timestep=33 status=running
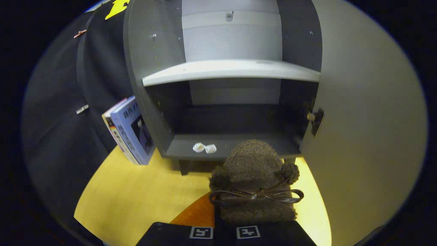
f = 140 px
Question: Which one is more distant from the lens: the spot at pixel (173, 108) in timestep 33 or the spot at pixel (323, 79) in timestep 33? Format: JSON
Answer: {"answer": "spot at pixel (173, 108) in timestep 33"}

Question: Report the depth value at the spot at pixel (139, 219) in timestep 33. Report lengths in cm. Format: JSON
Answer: {"answer_cm": 23.9}

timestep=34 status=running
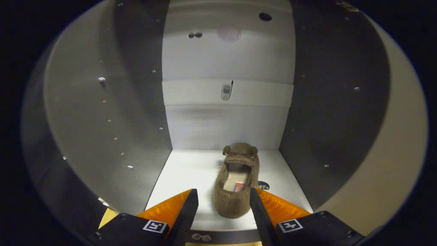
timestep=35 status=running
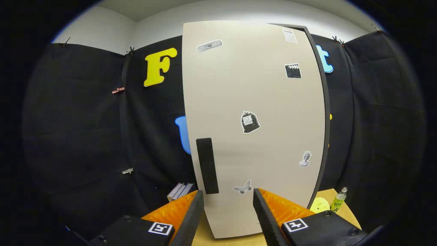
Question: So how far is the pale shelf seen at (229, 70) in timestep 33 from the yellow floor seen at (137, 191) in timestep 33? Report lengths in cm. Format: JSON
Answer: {"answer_cm": 44.6}

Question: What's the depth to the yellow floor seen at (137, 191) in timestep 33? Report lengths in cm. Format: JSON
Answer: {"answer_cm": 33.0}

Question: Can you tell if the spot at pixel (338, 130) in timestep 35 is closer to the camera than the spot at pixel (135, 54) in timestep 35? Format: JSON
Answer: {"answer": true}

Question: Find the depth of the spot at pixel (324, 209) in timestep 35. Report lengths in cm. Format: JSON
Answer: {"answer_cm": 38.4}

